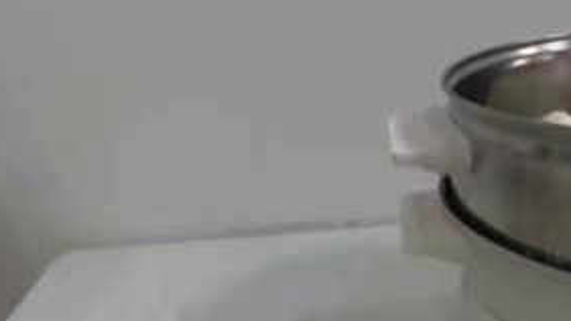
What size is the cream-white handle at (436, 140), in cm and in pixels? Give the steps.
Physical span: about 4.6 cm
Edge pixels: (389, 140), (466, 140)
Span in the image = 466 - 389 = 77 px
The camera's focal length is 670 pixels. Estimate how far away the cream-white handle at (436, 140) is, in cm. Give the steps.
Depth = focal length * physical span / span in the image = 670 * 4.6 / 77 = 40.0 cm
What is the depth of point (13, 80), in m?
0.731
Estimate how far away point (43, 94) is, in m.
0.736
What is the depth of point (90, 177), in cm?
76.9
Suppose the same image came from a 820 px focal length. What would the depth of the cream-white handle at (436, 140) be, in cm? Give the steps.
Depth = focal length * physical span / span in the image = 820 * 4.6 / 77 = 49.0 cm
